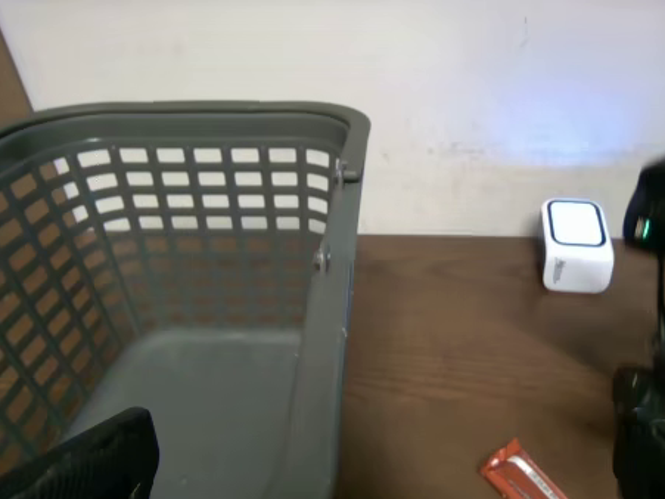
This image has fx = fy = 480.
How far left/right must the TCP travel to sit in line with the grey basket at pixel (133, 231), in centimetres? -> left 23.9
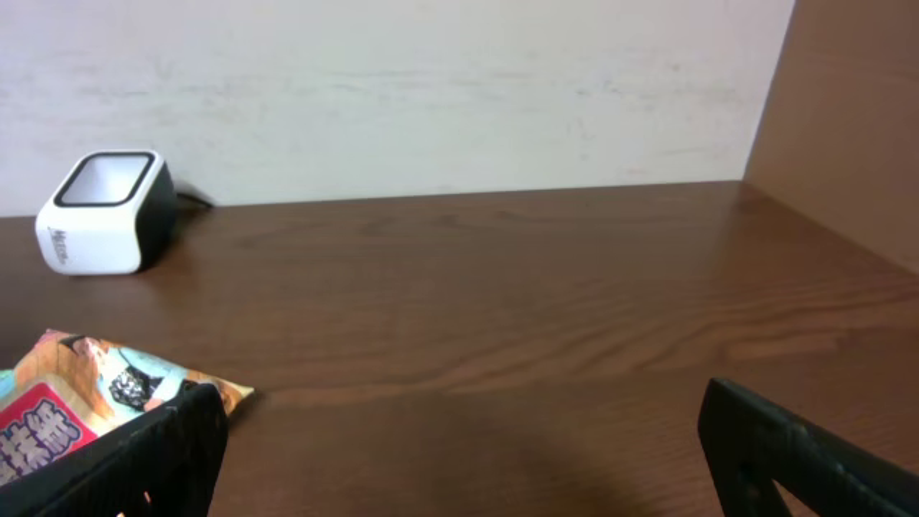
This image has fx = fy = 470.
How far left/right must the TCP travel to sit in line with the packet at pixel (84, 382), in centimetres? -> left 20.6
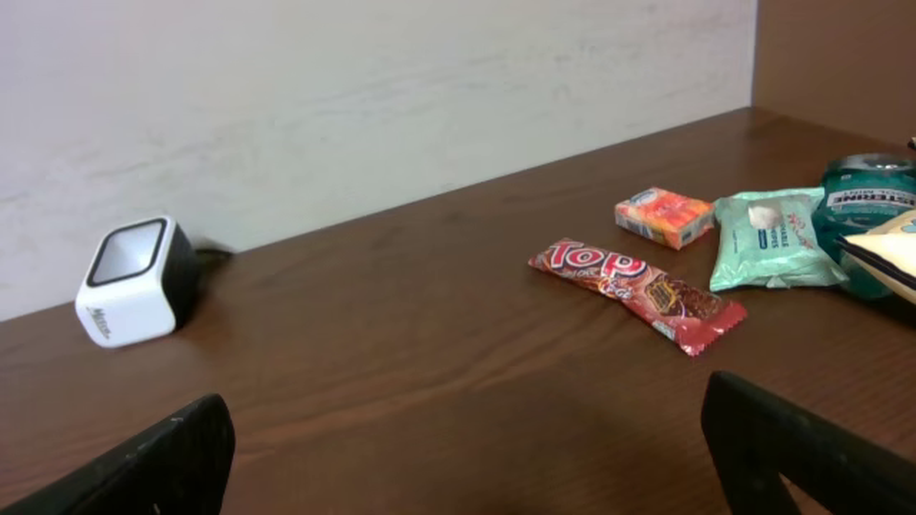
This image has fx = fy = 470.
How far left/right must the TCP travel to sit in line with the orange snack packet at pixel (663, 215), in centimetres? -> right 18.3
